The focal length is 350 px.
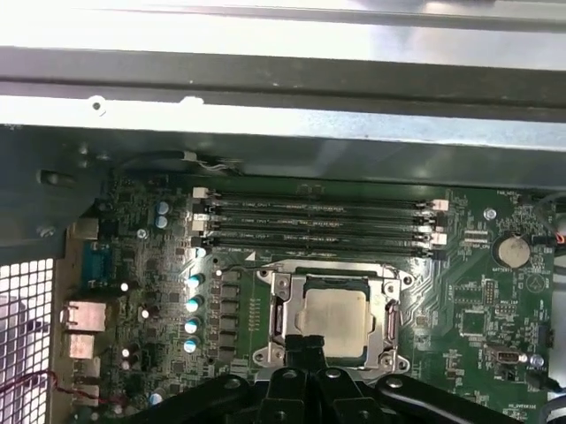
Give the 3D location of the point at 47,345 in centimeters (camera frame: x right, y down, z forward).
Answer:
(-13.0, 7.3, 19.4)

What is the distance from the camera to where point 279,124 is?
8.2cm

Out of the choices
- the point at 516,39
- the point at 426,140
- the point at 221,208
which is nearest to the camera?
the point at 426,140

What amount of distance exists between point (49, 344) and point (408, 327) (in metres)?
0.22

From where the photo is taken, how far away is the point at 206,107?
0.08 meters

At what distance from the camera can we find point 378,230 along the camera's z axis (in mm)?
228

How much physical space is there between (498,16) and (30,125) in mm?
308

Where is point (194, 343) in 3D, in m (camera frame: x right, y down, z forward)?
(-0.055, 0.081, 0.222)

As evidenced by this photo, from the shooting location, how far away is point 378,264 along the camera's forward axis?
0.23m

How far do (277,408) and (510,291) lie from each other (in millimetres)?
205

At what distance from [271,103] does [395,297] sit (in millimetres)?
179

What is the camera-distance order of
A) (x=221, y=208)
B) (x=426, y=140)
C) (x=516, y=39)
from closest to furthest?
(x=426, y=140)
(x=221, y=208)
(x=516, y=39)

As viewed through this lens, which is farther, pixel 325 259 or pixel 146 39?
pixel 146 39

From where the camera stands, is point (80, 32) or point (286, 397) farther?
point (80, 32)

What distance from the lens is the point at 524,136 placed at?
0.08 m

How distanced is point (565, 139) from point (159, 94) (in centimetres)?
9.6

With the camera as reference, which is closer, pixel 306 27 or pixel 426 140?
pixel 426 140

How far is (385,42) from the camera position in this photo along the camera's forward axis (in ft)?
0.85

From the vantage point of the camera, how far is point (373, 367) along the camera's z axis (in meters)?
0.22

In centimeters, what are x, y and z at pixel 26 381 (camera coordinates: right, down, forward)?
(-13.1, 8.5, 17.9)

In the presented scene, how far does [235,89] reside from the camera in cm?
8.2

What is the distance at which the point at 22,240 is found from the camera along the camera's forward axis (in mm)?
159

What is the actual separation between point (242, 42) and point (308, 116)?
20.9 cm
